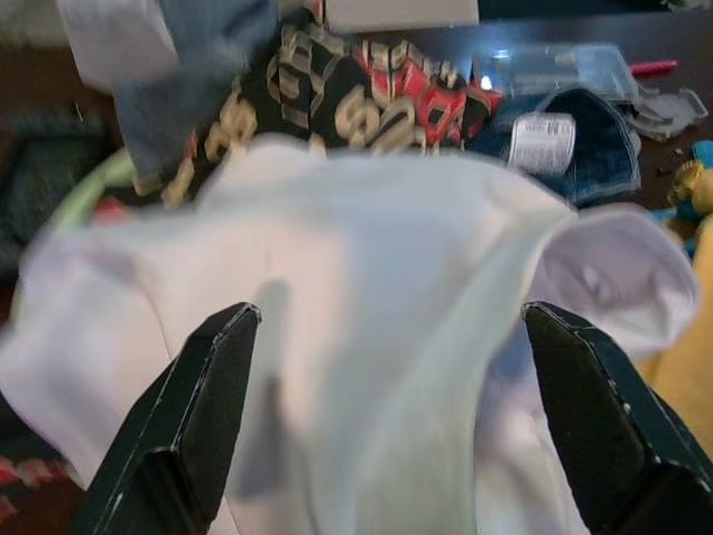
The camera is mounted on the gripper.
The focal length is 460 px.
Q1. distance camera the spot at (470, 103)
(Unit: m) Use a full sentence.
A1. The spot at (470, 103) lies at roughly 0.328m from the camera.

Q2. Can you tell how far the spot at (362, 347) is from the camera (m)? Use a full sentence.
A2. The camera sees the spot at (362, 347) at a depth of 0.134m.

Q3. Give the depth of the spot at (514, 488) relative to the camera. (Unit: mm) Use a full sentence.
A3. Relative to the camera, the spot at (514, 488) sits at a depth of 122mm.

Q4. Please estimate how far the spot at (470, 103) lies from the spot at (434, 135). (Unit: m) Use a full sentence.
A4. Between the spot at (470, 103) and the spot at (434, 135), the distance is 0.044m.

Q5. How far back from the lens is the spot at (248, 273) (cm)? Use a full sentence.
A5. Relative to the camera, the spot at (248, 273) sits at a depth of 14.4cm.

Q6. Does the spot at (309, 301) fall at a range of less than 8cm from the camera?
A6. no

